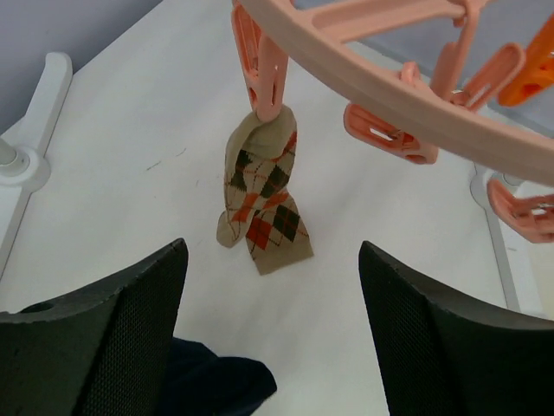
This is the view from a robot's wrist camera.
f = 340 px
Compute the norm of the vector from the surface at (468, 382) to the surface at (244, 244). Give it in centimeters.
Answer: It's about 36.1 centimeters.
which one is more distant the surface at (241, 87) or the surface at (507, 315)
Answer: Looks like the surface at (241, 87).
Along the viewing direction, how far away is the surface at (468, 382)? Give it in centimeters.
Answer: It's roughly 6.5 centimeters from the lens.
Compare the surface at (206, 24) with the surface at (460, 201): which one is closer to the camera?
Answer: The closer one is the surface at (460, 201).
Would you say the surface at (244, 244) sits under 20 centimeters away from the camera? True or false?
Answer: False.
